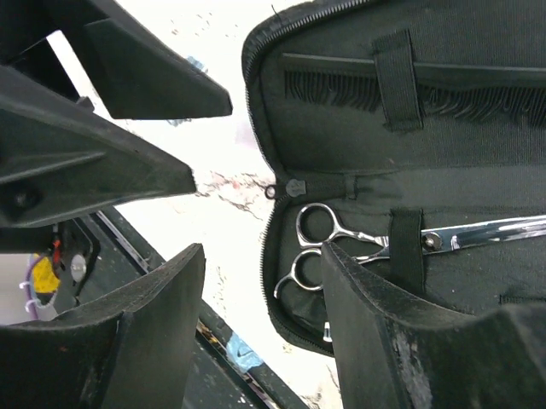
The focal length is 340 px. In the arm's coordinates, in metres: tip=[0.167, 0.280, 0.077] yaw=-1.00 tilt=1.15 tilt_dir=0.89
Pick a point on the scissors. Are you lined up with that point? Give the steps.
Scissors: at (455, 238)
Going straight down, the gripper lands at: (326, 253)
Offset right in the picture ~ 0.071 m
Offset up in the picture ~ 0.005 m
Picture right, in the arm's axes = (cos(yaw), sin(yaw)) = (cos(-1.00), sin(-1.00)) = (0.540, -0.841)
Picture up, in the arm's axes = (-sin(yaw), cos(yaw)) = (0.841, 0.540)
Move = offset right * picture right + offset up * picture up = 0.071 * (0.540, -0.841) + 0.005 * (0.841, 0.540) = (0.043, -0.057) m
New position = tip + move = (0.167, 0.280) + (0.043, -0.057) = (0.210, 0.223) m
Distance to move = sqrt(0.043**2 + (-0.057)**2) = 0.071 m
Lined up (within 0.02 m)? 0.071 >= 0.02, so no
